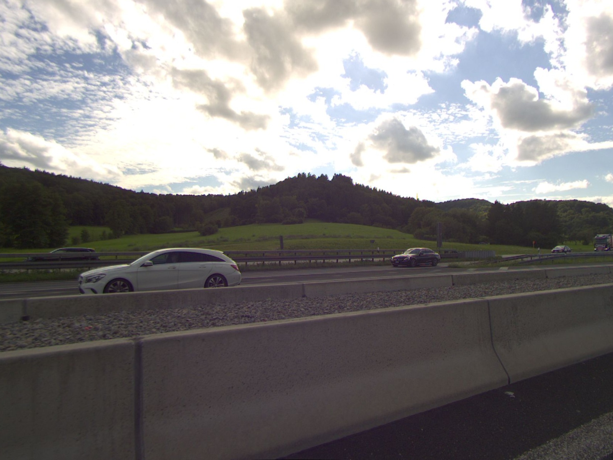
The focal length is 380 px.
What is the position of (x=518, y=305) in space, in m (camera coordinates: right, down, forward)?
(2.45, 0.83, 4.41)

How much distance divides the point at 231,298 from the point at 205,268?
251 inches

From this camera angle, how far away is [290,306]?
14.8ft

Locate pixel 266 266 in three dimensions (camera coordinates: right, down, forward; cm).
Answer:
(-132, 115, 1237)

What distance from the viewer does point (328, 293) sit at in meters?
5.57

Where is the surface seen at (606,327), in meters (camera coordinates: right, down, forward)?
(4.22, 1.32, 5.39)

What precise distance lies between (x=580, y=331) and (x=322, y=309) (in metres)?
3.46

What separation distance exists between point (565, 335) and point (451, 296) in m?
1.38

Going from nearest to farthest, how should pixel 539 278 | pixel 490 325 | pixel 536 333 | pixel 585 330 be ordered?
pixel 490 325
pixel 536 333
pixel 585 330
pixel 539 278

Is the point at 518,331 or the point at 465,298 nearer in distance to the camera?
the point at 518,331

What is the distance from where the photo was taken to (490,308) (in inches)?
165

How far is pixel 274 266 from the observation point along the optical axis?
41.3 ft

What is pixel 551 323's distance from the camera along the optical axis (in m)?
4.74

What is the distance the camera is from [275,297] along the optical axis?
212 inches

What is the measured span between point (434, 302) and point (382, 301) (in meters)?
0.66

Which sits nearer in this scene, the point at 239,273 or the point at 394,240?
the point at 239,273

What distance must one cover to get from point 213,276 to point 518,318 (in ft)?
28.8

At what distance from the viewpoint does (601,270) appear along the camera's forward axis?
10901 millimetres

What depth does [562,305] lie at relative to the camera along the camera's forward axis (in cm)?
491

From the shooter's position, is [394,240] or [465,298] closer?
[465,298]

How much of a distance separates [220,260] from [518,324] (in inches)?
347

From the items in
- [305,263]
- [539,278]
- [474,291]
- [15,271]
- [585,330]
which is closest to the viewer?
[585,330]

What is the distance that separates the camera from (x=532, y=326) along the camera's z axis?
454cm
